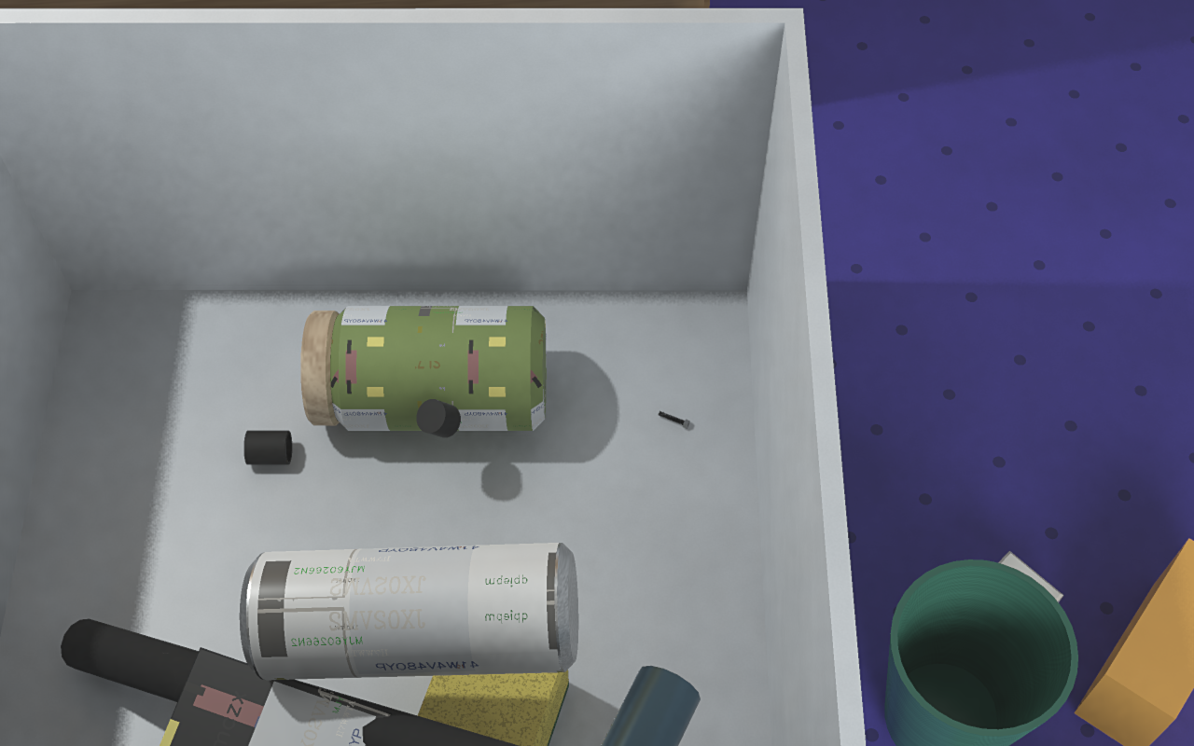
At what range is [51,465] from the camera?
0.838 m

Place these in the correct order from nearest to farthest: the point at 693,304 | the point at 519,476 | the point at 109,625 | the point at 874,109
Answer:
1. the point at 109,625
2. the point at 519,476
3. the point at 693,304
4. the point at 874,109

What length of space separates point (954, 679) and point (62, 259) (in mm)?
524

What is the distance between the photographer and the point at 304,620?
2.079ft

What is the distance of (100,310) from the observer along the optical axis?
2.911 feet

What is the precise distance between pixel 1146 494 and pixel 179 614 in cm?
50.4

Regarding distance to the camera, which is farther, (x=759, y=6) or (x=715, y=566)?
(x=759, y=6)

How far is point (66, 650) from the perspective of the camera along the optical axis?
2.503 ft

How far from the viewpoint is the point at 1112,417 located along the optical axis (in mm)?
854

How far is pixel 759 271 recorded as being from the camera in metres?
0.819

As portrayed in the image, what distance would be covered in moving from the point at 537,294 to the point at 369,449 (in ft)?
0.434

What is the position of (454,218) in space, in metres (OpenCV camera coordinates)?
(-0.075, -0.082, 0.834)

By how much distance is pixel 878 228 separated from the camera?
0.918 m

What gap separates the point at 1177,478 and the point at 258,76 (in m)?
0.514

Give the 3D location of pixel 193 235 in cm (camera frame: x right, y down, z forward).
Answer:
(-21.7, -7.4, 84.8)

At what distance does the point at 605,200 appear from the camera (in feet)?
2.692

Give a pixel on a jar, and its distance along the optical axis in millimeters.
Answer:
[423,364], 797 millimeters
